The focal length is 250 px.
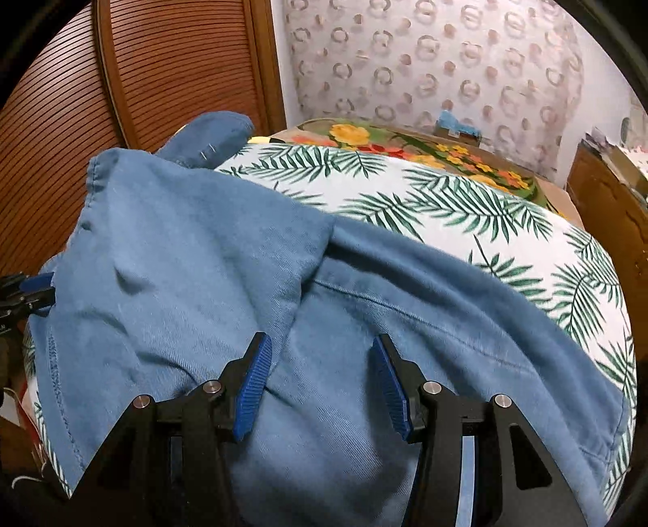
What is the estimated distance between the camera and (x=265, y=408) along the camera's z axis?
3.84 inches

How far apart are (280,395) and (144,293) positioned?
0.317 feet

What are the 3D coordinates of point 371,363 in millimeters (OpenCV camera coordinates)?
(22, 42, 114)

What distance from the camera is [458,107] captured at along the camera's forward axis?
3.819 feet

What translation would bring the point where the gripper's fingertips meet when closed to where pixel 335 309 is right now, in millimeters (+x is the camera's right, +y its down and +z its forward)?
(4, -19, 7)

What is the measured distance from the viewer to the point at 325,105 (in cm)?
154.9

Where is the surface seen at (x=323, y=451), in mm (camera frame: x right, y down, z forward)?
(-1, 72, 85)

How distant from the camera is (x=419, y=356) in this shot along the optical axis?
0.113 meters

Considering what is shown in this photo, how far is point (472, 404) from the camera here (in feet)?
0.216

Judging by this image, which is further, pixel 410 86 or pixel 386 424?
pixel 410 86

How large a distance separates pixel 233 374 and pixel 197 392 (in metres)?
0.015

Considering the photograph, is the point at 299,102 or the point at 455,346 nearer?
the point at 455,346

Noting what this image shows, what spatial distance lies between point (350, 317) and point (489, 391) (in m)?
0.084

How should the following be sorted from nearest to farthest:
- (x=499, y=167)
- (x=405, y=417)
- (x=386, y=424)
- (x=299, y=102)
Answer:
1. (x=405, y=417)
2. (x=386, y=424)
3. (x=499, y=167)
4. (x=299, y=102)

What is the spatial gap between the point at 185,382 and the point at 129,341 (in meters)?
0.044

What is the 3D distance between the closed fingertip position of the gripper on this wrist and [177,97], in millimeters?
819

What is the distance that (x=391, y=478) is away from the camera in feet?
0.249

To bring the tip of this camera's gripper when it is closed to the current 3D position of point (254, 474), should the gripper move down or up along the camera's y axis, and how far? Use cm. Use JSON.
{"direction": "down", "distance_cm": 4.5}

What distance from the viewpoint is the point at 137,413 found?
0.052 metres

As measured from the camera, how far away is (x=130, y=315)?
0.107m

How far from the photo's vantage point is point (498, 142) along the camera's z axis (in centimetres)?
117.8

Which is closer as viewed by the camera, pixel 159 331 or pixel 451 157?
pixel 159 331

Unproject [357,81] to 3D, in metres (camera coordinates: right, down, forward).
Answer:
(0.213, -1.352, 1.327)

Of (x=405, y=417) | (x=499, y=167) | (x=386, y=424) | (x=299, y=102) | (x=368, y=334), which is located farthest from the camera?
(x=299, y=102)

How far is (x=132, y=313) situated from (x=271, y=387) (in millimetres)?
90

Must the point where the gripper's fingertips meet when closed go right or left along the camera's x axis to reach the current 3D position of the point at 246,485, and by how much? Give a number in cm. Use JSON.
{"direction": "left", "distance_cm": 3.5}
